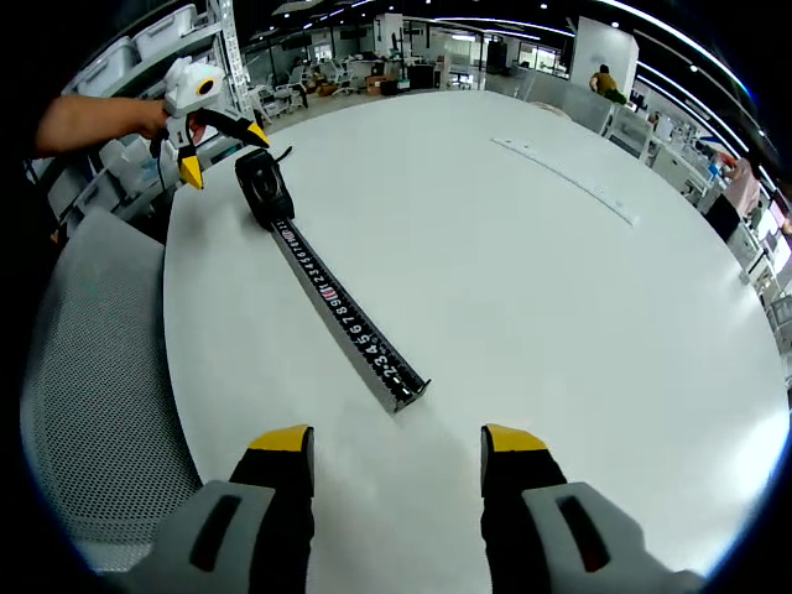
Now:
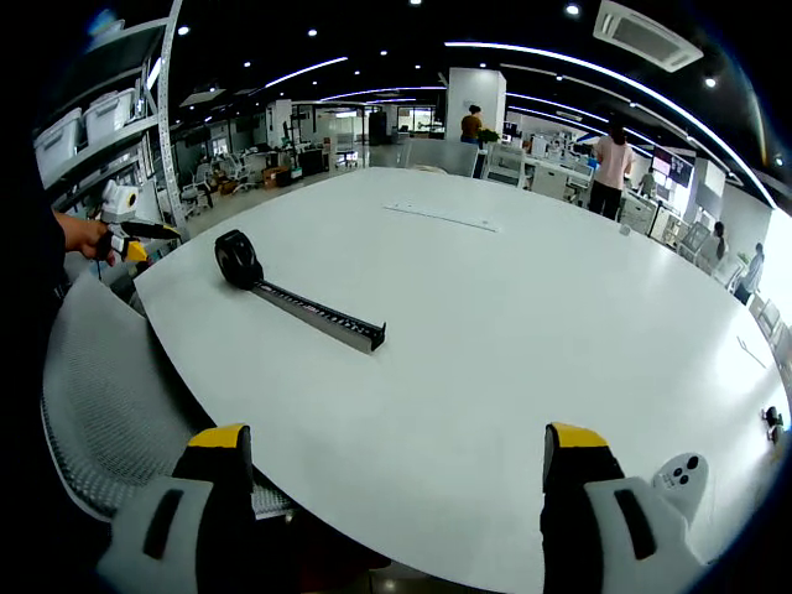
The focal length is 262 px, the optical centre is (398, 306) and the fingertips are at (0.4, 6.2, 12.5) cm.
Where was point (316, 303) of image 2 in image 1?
[341, 287]
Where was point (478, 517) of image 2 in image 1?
out of view
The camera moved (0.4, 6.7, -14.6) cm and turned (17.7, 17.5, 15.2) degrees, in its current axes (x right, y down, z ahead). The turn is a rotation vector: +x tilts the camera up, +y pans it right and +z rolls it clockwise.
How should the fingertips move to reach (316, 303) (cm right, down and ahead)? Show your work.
In image 1: (341, 287)
Lens distortion: small
Without the rotation = (341, 287) rotated by (-17.7, -17.5, -15.2) degrees = (252, 402)
Parallax in y = 402 - 303 = 99 px
Pixels from centre = 402 - 306 = 96 px
Depth = (focal length × move down - pixels from centre × move ahead) / parallax = (262 × 6.7 - 96 × (-14.6)) / 99 = (1755.4 - (-1401.6)) / 99 = 3157 / 99 = 31.9 cm
Right of the camera ≈ -10.4 cm
Down from the camera ≈ -0.4 cm
Offset = (right, down, depth) - fingertips = (-10.4, -0.4, 31.9) - (0.4, 6.2, 12.5) = (-10.8, -6.6, 19.4) cm
Is that point where the fingertips would close? no
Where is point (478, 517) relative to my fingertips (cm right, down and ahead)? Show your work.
In image 1: out of view, so can't triangulate
Depth by eye ≈ 14.6 cm
Right of the camera ≈ 6.1 cm
Down from the camera ≈ 16.3 cm
Offset = (right, down, depth) - fingertips = (6.1, 16.3, 14.6) - (0.4, 6.2, 12.5) = (5.7, 10.1, 2.1) cm
Is that point where the fingertips would close? no
